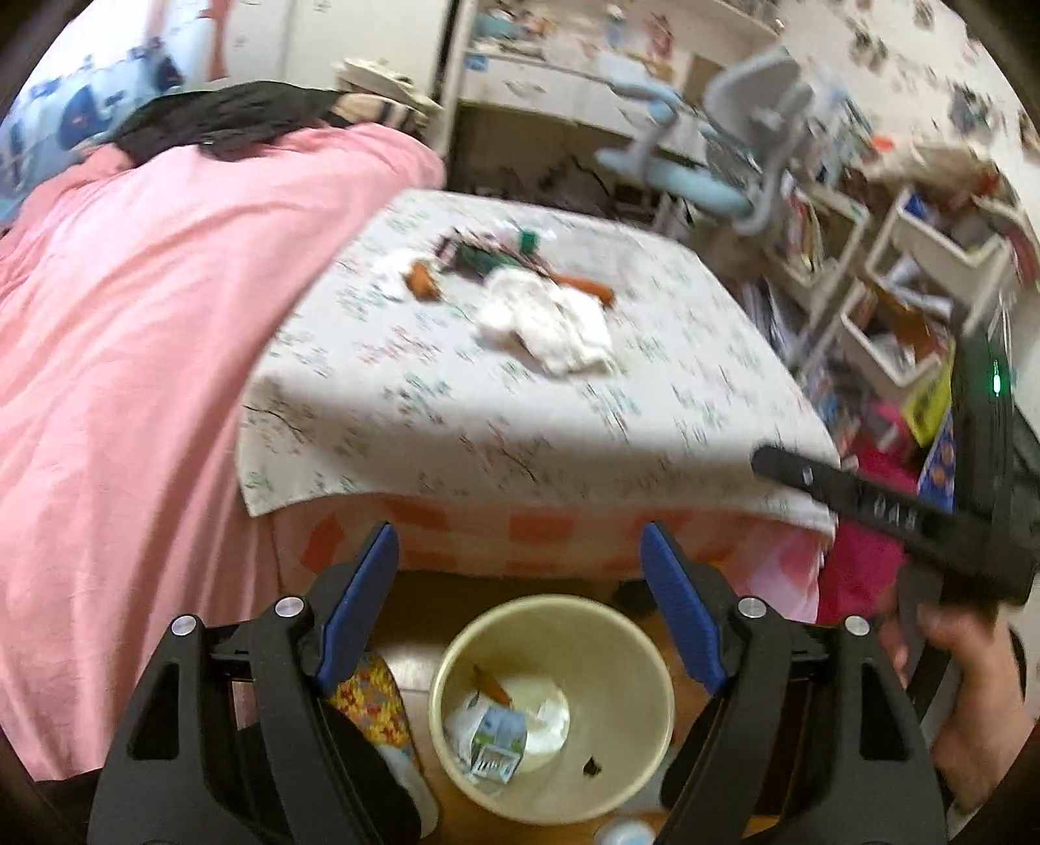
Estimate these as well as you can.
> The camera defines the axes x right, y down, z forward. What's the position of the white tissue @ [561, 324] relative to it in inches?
(1.2, -2.8, 10.9)
